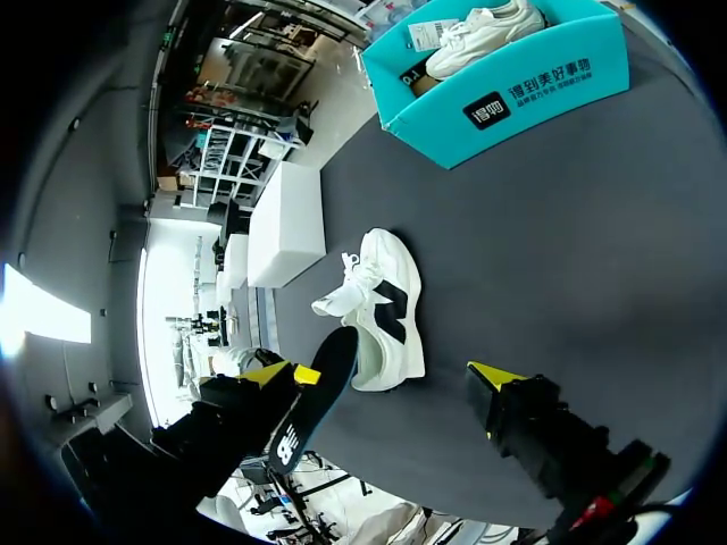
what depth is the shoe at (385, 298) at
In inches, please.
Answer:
15.1 in
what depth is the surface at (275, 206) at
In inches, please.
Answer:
23.9 in
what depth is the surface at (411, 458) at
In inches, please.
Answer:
15.6 in
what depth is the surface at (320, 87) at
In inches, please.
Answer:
108.3 in
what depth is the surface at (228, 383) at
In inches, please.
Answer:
2.6 in
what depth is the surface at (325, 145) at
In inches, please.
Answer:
94.8 in
